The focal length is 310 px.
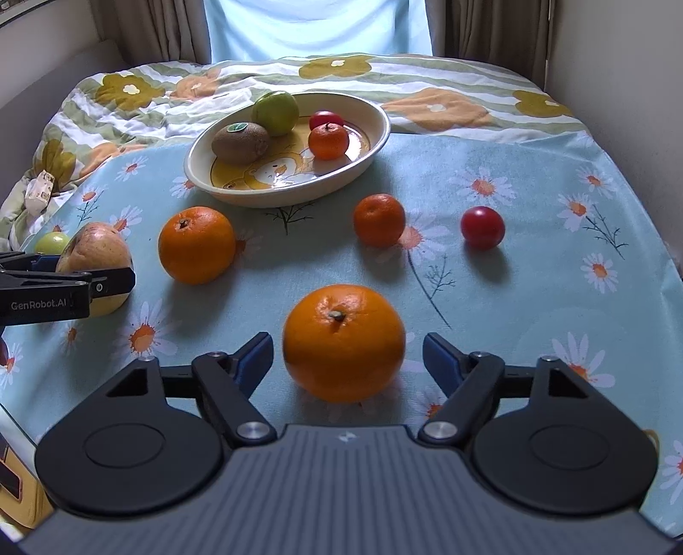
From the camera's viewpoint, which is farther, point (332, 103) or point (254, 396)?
point (332, 103)

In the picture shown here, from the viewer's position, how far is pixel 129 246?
251 mm

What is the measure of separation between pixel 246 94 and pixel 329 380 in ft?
3.39

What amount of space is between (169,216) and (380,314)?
243mm

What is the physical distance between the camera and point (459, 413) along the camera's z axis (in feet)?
0.20

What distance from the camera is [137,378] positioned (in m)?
0.07

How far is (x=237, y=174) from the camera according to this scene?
289mm

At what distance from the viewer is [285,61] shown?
1.05 m

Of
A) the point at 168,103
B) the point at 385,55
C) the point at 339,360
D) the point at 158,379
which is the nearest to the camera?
the point at 158,379

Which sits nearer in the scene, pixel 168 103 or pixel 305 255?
pixel 305 255

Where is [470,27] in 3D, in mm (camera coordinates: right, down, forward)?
(549, -1028, 1032)

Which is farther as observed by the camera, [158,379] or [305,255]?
[305,255]

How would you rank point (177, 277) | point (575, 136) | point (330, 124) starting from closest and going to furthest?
point (177, 277), point (330, 124), point (575, 136)

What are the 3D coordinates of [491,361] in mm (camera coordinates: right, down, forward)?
(44, 30, 86)

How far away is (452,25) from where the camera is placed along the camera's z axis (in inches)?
42.08

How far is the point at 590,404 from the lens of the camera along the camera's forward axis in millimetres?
53

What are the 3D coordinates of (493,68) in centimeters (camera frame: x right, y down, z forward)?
(59.8, -78.4, 101.1)

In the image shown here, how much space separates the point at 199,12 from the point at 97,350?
1.69 m

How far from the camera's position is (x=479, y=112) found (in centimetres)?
70.7

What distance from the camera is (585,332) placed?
0.17m

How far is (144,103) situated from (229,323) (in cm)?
121.8

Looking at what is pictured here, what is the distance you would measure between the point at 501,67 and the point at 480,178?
1.19 meters

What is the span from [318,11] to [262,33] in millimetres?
307
